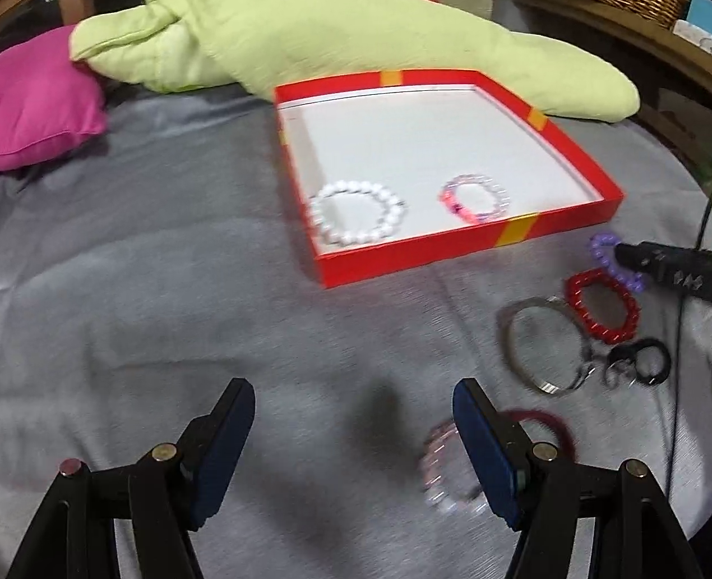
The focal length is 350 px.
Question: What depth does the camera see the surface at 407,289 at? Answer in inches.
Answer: Its depth is about 8.0 in.

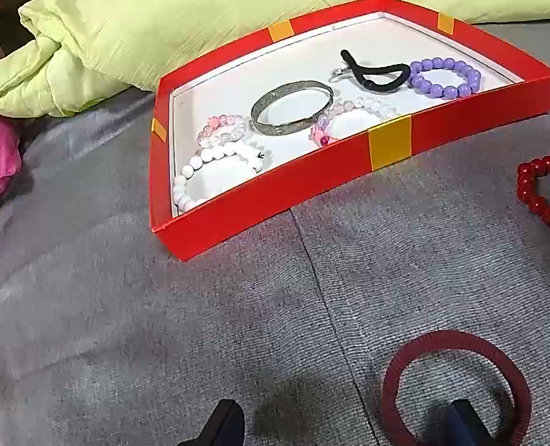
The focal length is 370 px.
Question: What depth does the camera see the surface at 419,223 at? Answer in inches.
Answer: Its depth is about 6.4 in.

